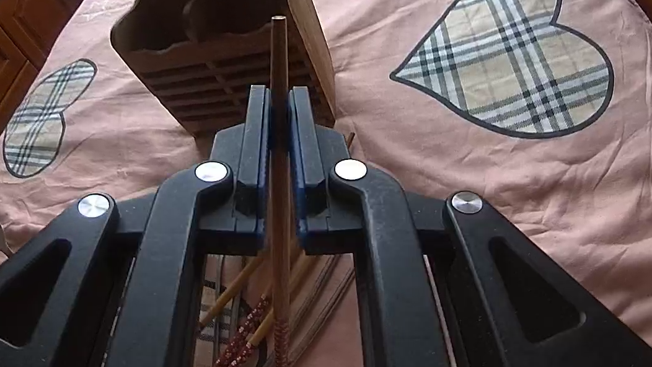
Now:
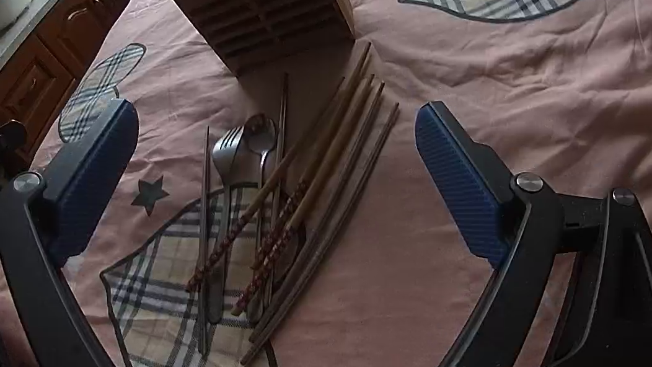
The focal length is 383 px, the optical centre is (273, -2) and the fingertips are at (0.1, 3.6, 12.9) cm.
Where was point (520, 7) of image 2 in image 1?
[532, 118]
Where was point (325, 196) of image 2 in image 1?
[289, 317]
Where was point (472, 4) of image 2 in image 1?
[477, 100]
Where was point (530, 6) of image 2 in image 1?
[543, 119]
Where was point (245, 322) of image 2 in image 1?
out of view
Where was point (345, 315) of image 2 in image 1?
out of view
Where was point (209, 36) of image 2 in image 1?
[163, 99]
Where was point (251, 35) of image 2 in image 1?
[214, 105]
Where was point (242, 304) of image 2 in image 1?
out of view
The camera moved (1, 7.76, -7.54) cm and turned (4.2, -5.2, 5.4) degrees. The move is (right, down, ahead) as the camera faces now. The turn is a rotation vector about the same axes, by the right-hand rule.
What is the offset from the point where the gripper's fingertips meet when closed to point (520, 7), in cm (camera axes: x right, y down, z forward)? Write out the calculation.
Same point in image 1: (532, 118)
Lens distortion: too large to triangulate
Depth ≈ 27.7 cm
Right of the camera ≈ 21.1 cm
Down from the camera ≈ 0.8 cm
From the fingertips = (right, down, depth) - fingertips = (21.1, 0.8, 27.7) - (0.1, 3.6, 12.9) = (21.0, -2.8, 14.8) cm
Is that point where the fingertips would close? no
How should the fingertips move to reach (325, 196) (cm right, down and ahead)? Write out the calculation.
Same point in image 1: (289, 317)
Lens distortion: too large to triangulate
Depth ≈ 24.3 cm
Right of the camera ≈ 3.6 cm
Down from the camera ≈ 14.1 cm
From the fingertips = (right, down, depth) - fingertips = (3.6, 14.1, 24.3) - (0.1, 3.6, 12.9) = (3.5, 10.5, 11.4) cm
Is that point where the fingertips would close? no
